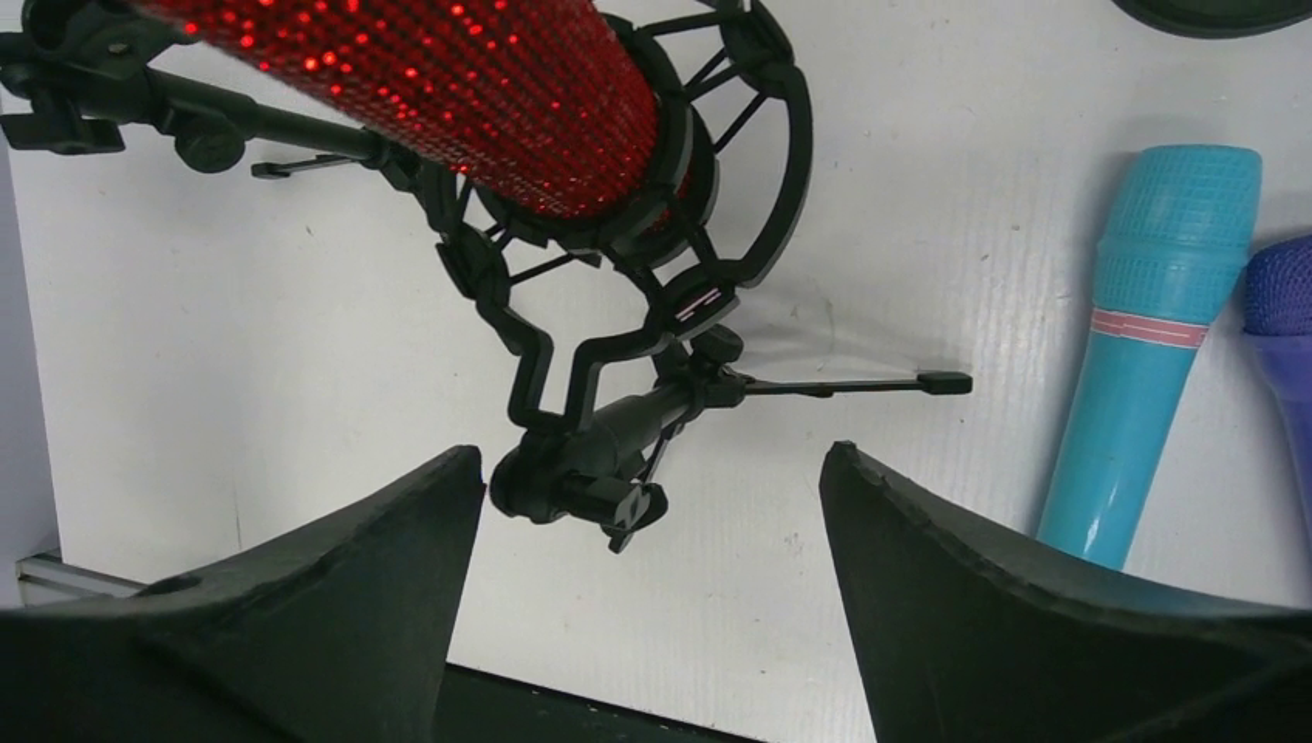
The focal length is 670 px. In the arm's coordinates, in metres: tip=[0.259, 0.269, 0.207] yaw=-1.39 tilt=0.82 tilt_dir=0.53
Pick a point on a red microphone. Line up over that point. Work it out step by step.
Red microphone: pixel (498, 84)
Where the gripper would land: (791, 367)
Gap right in the image ≈ -0.003 m
Gap up in the image ≈ 0.066 m
Image right, in the arm's axes = (cos(yaw), sin(yaw)) = (cos(-1.39), sin(-1.39)) = (0.180, -0.984)
Image up, in the arm's axes = (-sin(yaw), cos(yaw)) = (0.984, 0.180)
Move = gap right × image right + gap up × image up = -0.003 × (0.180, -0.984) + 0.066 × (0.984, 0.180) = (0.064, 0.015) m
New position = tip + move = (0.259, 0.269) + (0.064, 0.015) = (0.323, 0.284) m
Length of the move = √(0.064² + 0.015²) = 0.066 m
Lined up already (within 0.02 m)? 0.066 ≥ 0.02, so no
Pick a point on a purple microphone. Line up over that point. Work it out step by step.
Purple microphone: pixel (1277, 308)
Where the gripper would land: (791, 367)
Gap right in the image ≈ 0.174 m
Gap up in the image ≈ 0.030 m
Image right, in the arm's axes = (cos(yaw), sin(yaw)) = (cos(-1.39), sin(-1.39)) = (0.180, -0.984)
Image up, in the arm's axes = (-sin(yaw), cos(yaw)) = (0.984, 0.180)
Move = gap right × image right + gap up × image up = 0.174 × (0.180, -0.984) + 0.030 × (0.984, 0.180) = (0.061, -0.166) m
New position = tip + move = (0.259, 0.269) + (0.061, -0.166) = (0.320, 0.103) m
Length of the move = √(0.061² + (-0.166)²) = 0.177 m
Lined up already (within 0.02 m)? 0.177 ≥ 0.02, so no
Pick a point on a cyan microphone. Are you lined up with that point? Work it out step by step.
Cyan microphone: pixel (1173, 248)
Where the gripper would land: (791, 367)
Gap right in the image ≈ 0.141 m
Gap up in the image ≈ 0.052 m
Image right, in the arm's axes = (cos(yaw), sin(yaw)) = (cos(-1.39), sin(-1.39)) = (0.180, -0.984)
Image up, in the arm's axes = (-sin(yaw), cos(yaw)) = (0.984, 0.180)
Move = gap right × image right + gap up × image up = 0.141 × (0.180, -0.984) + 0.052 × (0.984, 0.180) = (0.077, -0.129) m
New position = tip + move = (0.259, 0.269) + (0.077, -0.129) = (0.336, 0.140) m
Length of the move = √(0.077² + (-0.129)²) = 0.150 m
Lined up (within 0.02 m)? 0.150 ≥ 0.02, so no
